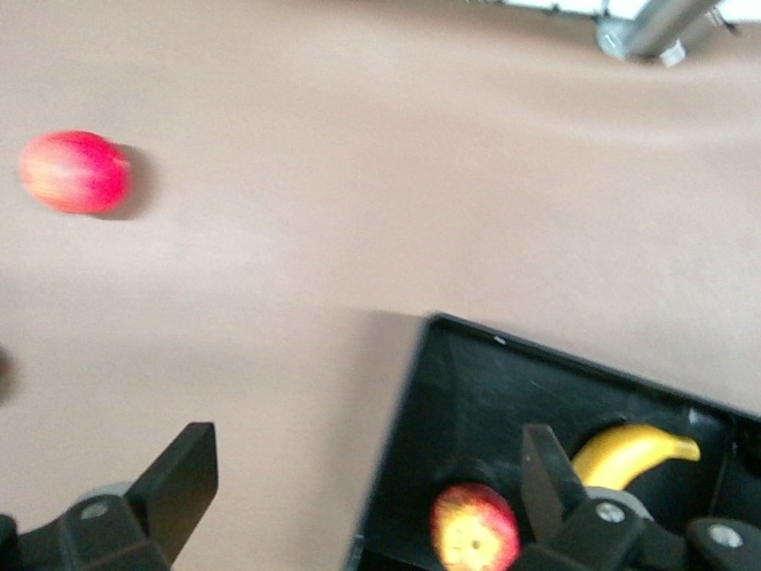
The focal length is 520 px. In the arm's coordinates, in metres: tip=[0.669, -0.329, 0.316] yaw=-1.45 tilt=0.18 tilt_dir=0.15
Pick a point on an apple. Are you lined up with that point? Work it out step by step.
Apple: pixel (476, 528)
Spot straight below the gripper: (394, 353)
Offset right in the picture ≈ 0.064 m
Offset up in the picture ≈ -0.134 m
Picture right, in the arm's axes = (cos(yaw), sin(yaw)) = (cos(-1.45), sin(-1.45)) = (0.121, -0.993)
Picture up, in the arm's axes = (-sin(yaw), cos(yaw)) = (0.993, 0.121)
Move = offset right · picture right + offset up · picture up = 0.064 · (0.121, -0.993) + (-0.134) · (0.993, 0.121) = (-0.125, -0.080) m
New position = tip + move = (0.669, -0.329) + (-0.125, -0.080) = (0.544, -0.409) m
Distance to move = √((-0.125)² + (-0.080)²) = 0.148 m
Lined up (within 0.02 m)? 0.148 ≥ 0.02, so no
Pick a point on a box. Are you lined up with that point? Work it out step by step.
Box: pixel (504, 385)
Spot straight below the gripper: (394, 353)
Offset right in the picture ≈ 0.102 m
Offset up in the picture ≈ -0.032 m
Picture right, in the arm's axes = (cos(yaw), sin(yaw)) = (cos(-1.45), sin(-1.45)) = (0.121, -0.993)
Picture up, in the arm's axes = (-sin(yaw), cos(yaw)) = (0.993, 0.121)
Move = offset right · picture right + offset up · picture up = 0.102 · (0.121, -0.993) + (-0.032) · (0.993, 0.121) = (-0.019, -0.105) m
New position = tip + move = (0.669, -0.329) + (-0.019, -0.105) = (0.650, -0.434) m
Distance to move = √((-0.019)² + (-0.105)²) = 0.107 m
Lined up (within 0.02 m)? 0.107 ≥ 0.02, so no
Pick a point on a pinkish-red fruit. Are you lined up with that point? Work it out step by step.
Pinkish-red fruit: pixel (75, 170)
Spot straight below the gripper: (394, 353)
Offset right in the picture ≈ -0.264 m
Offset up in the picture ≈ 0.164 m
Picture right, in the arm's axes = (cos(yaw), sin(yaw)) = (cos(-1.45), sin(-1.45)) = (0.121, -0.993)
Picture up, in the arm's axes = (-sin(yaw), cos(yaw)) = (0.993, 0.121)
Move = offset right · picture right + offset up · picture up = -0.264 · (0.121, -0.993) + 0.164 · (0.993, 0.121) = (0.131, 0.282) m
New position = tip + move = (0.669, -0.329) + (0.131, 0.282) = (0.800, -0.047) m
Distance to move = √(0.131² + 0.282²) = 0.311 m
Lined up (within 0.02 m)? 0.311 ≥ 0.02, so no
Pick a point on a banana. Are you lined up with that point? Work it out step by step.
Banana: pixel (634, 455)
Spot straight below the gripper: (394, 353)
Offset right in the picture ≈ 0.202 m
Offset up in the picture ≈ -0.086 m
Picture right, in the arm's axes = (cos(yaw), sin(yaw)) = (cos(-1.45), sin(-1.45)) = (0.121, -0.993)
Picture up, in the arm's axes = (-sin(yaw), cos(yaw)) = (0.993, 0.121)
Move = offset right · picture right + offset up · picture up = 0.202 · (0.121, -0.993) + (-0.086) · (0.993, 0.121) = (-0.061, -0.211) m
New position = tip + move = (0.669, -0.329) + (-0.061, -0.211) = (0.608, -0.540) m
Distance to move = √((-0.061)² + (-0.211)²) = 0.220 m
Lined up (within 0.02 m)? 0.220 ≥ 0.02, so no
